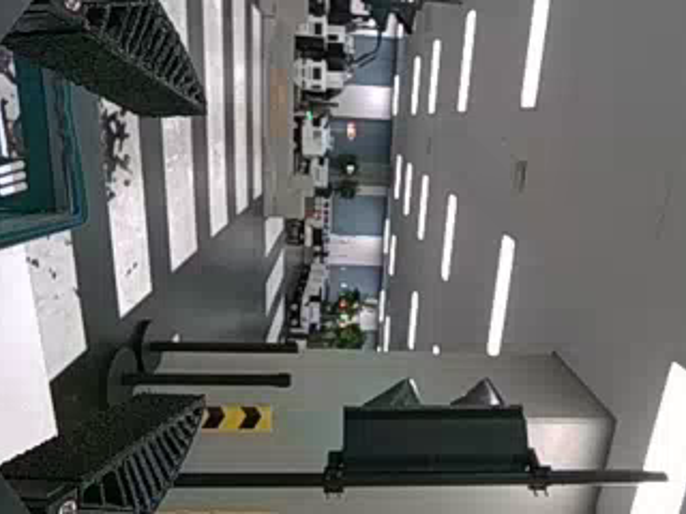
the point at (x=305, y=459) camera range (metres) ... 2.6
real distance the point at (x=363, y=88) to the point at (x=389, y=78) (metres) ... 0.7
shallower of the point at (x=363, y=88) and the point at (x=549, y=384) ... point at (x=549, y=384)
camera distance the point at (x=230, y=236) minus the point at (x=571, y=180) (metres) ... 1.7
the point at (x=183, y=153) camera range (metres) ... 3.3
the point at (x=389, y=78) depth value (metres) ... 12.1
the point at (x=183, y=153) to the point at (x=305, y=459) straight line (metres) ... 2.2
